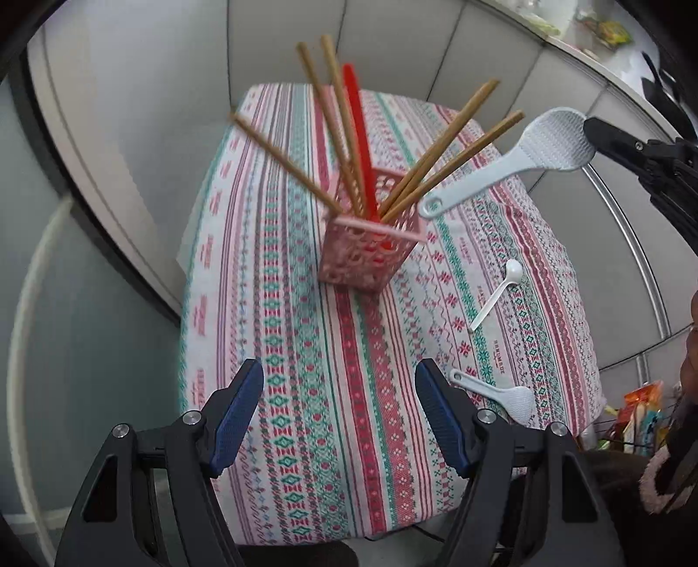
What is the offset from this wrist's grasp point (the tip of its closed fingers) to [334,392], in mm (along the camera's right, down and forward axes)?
(-6, 52, 96)

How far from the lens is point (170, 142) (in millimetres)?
467

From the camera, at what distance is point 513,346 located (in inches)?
11.02

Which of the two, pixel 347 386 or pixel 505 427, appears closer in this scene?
pixel 505 427

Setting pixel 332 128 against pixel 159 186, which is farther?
pixel 159 186

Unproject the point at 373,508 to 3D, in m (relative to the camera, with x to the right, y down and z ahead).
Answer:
(0.029, 0.193, 0.183)

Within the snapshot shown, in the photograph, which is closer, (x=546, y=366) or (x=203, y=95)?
(x=546, y=366)

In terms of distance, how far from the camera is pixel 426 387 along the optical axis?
4.00 inches

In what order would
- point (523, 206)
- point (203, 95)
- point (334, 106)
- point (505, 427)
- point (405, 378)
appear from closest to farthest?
point (505, 427) → point (405, 378) → point (523, 206) → point (334, 106) → point (203, 95)

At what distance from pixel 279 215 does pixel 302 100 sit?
352mm

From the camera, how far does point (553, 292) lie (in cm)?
33.6

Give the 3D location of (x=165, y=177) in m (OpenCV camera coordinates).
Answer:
(-0.412, -0.273, 0.484)

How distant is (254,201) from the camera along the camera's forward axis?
0.30m

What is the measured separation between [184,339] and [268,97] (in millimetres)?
514

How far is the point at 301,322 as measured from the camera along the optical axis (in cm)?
25.0

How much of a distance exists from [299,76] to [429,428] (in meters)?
1.13

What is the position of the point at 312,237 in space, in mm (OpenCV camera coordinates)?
(-32, -63, 292)

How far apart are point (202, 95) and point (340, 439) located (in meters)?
0.91

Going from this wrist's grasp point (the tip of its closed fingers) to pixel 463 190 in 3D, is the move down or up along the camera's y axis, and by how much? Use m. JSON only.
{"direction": "up", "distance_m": 0.103}

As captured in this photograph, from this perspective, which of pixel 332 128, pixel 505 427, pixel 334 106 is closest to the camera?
pixel 505 427

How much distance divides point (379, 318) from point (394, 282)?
0.05 meters

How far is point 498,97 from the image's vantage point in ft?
2.61

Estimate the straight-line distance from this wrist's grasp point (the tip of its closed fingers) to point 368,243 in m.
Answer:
0.11

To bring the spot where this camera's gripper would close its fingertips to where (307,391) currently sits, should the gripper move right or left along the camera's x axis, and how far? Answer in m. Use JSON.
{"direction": "left", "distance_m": 0.029}

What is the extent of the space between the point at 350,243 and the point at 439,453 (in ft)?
0.69

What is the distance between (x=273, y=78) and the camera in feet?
2.49

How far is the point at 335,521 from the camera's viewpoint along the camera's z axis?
17.4 centimetres
